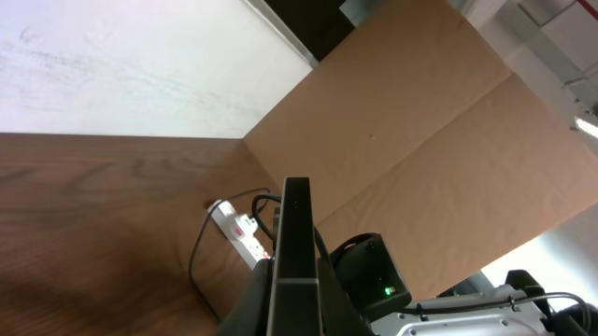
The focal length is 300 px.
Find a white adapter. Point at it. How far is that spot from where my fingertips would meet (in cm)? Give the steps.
Where the fingertips would meet: pixel (298, 275), depth ≈ 9.5 cm
White adapter: pixel (237, 225), depth ≈ 63.6 cm
Ahead = object depth - fingertip depth = 63.6 - 9.5 = 54.1 cm
Right of the fingertips ≈ -13.3 cm
Down from the fingertips ≈ 8.6 cm
Distance = √(ahead² + right² + down²) = √(54.1² + (-13.3)² + 8.6²) = 56.4 cm
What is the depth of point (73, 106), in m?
0.468
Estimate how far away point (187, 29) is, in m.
0.499
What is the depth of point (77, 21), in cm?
36.8
